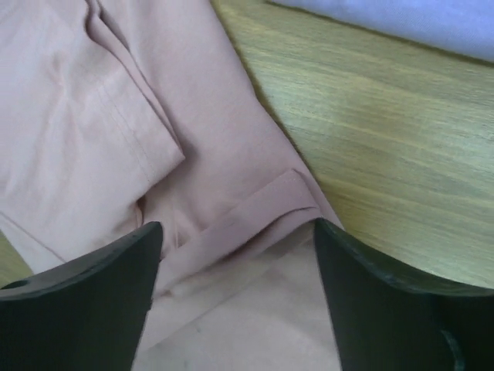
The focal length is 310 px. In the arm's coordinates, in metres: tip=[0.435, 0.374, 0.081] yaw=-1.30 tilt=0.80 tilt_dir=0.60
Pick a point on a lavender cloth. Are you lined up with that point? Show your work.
Lavender cloth: at (458, 26)
Where the gripper would land if lowered straight down: (258, 212)
Error right in the picture ≈ 0.092 m
Error up in the picture ≈ 0.086 m
Picture right, in the arm's axes = (cos(yaw), sin(yaw)) = (cos(-1.30), sin(-1.30)) = (0.267, -0.964)
Picture up, in the arm's axes = (-sin(yaw), cos(yaw)) = (0.964, 0.267)
Move = error right · picture right + error up · picture up = 0.092 · (0.267, -0.964) + 0.086 · (0.964, 0.267) = (0.107, -0.066) m
Goal = tip + move = (0.435, 0.374) + (0.107, -0.066) = (0.542, 0.308) m
Length of the move = √(0.107² + (-0.066)²) = 0.126 m
Lined up (within 0.02 m)? 0.126 ≥ 0.02, so no
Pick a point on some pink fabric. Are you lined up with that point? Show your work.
Pink fabric: at (136, 124)
Where the gripper would land if lowered straight down: (258, 212)
Error right in the picture ≈ -0.087 m
Error up in the picture ≈ 0.055 m
Picture right, in the arm's axes = (cos(yaw), sin(yaw)) = (cos(-1.30), sin(-1.30)) = (0.267, -0.964)
Picture up, in the arm's axes = (-sin(yaw), cos(yaw)) = (0.964, 0.267)
Move = error right · picture right + error up · picture up = -0.087 · (0.267, -0.964) + 0.055 · (0.964, 0.267) = (0.030, 0.099) m
Goal = tip + move = (0.435, 0.374) + (0.030, 0.099) = (0.465, 0.473) m
Length of the move = √(0.030² + 0.099²) = 0.103 m
Lined up (within 0.02 m)? 0.103 ≥ 0.02, so no
